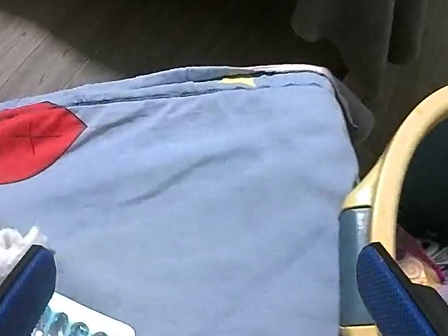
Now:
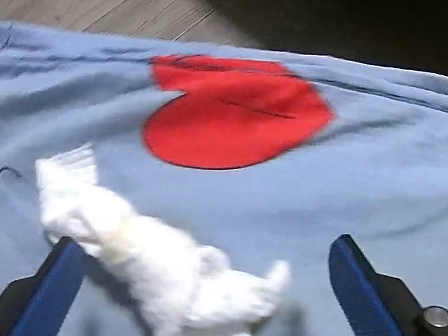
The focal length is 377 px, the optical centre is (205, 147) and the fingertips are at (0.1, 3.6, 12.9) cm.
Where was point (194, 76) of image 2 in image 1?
out of view
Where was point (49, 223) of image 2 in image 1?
out of view
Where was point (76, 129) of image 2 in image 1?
out of view
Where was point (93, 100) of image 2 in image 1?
out of view
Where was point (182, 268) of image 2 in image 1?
out of view
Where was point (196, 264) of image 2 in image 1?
out of view
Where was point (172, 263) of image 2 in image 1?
out of view
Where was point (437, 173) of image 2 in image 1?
[170, 147]
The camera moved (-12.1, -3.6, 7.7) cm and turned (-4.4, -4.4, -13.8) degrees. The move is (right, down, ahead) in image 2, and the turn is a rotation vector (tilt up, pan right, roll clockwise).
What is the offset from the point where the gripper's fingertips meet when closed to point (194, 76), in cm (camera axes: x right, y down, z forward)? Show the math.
Match in image 1: out of view, so can't triangulate
Estimated depth ≈ 18.3 cm
Right of the camera = (x - centre x) × depth / focal length = (194 - 205) × 18.3 / 377 = -0.5 cm
Down from the camera = (y - centre y) × depth / focal length = (76 - 147) × 18.3 / 377 = -3.4 cm
From the fingertips = (right, down, depth) - fingertips = (-0.5, -3.4, 18.3) - (0.1, 3.6, 12.9) = (-0.6, -7.0, 5.4) cm
Is that point where the fingertips would close? no
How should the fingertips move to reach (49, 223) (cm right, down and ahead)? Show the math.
Match in image 1: out of view, so can't triangulate
Estimated depth ≈ 15.4 cm
Right of the camera ≈ -6.9 cm
Down from the camera ≈ 3.4 cm
From the fingertips = (right, down, depth) - fingertips = (-6.9, 3.4, 15.4) - (0.1, 3.6, 12.9) = (-7.0, -0.2, 2.5) cm
Is that point where the fingertips would close? no
